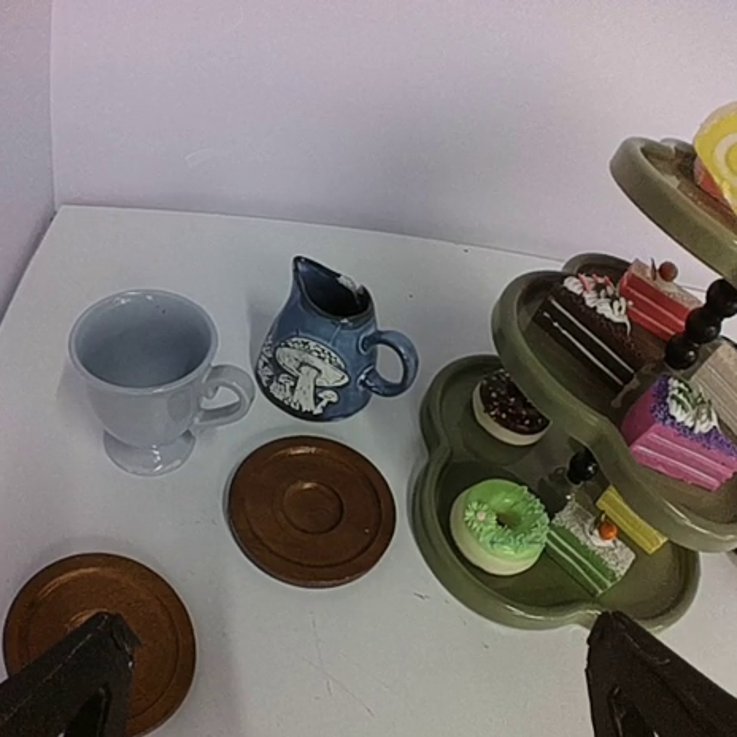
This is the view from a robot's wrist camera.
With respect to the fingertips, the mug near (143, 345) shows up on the left side of the frame.
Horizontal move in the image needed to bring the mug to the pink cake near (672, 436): right.
